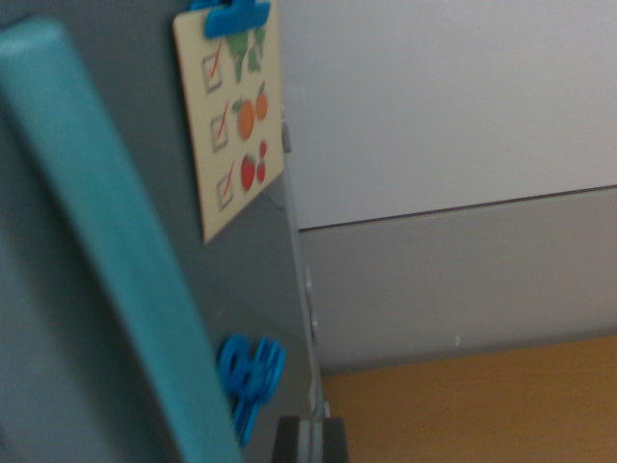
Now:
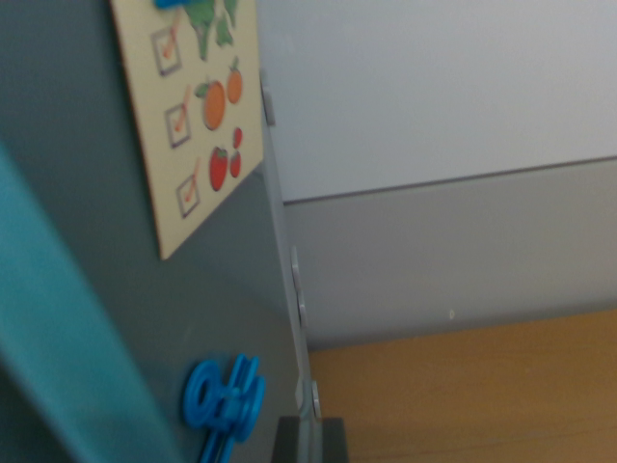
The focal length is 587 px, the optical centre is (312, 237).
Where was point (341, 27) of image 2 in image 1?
[352, 70]
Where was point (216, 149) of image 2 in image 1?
[246, 155]
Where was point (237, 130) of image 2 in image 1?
[263, 142]
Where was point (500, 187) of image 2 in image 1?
[501, 217]
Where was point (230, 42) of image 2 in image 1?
[258, 69]
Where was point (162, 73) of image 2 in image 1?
[208, 90]
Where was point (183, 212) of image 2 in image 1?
[221, 206]
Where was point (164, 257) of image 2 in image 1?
[205, 241]
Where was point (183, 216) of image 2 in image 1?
[220, 209]
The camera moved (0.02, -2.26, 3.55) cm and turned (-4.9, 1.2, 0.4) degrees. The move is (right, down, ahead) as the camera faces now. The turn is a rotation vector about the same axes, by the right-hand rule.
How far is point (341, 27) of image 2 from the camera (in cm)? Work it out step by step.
Same point in image 1: (352, 70)
Lens distortion: small
Without the rotation = (352, 70) rotated by (4.9, -1.2, -0.4) degrees = (339, 14)
Shift in y = 14 - 27 = -13 px
Pixels from centre = 14 - 237 = -223 px
Depth = (focal length * move down - pixels from centre * move ahead) / shift = (587 * (-2.26) - (-223) * 3.55) / (-13) = (-1326.62 - (-791.65)) / (-13) = -534.97 / (-13) = 41.2 cm
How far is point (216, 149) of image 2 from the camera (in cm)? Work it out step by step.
Same point in image 1: (246, 155)
Lens distortion: small
Without the rotation = (246, 155) rotated by (4.9, -1.2, -0.4) degrees = (232, 103)
Shift in y = 103 - 149 = -46 px
Pixels from centre = 103 - 237 = -134 px
Depth = (focal length * move down - pixels from centre * move ahead) / shift = (587 * (-2.26) - (-134) * 3.55) / (-46) = (-1326.62 - (-475.7)) / (-46) = -850.92 / (-46) = 18.5 cm
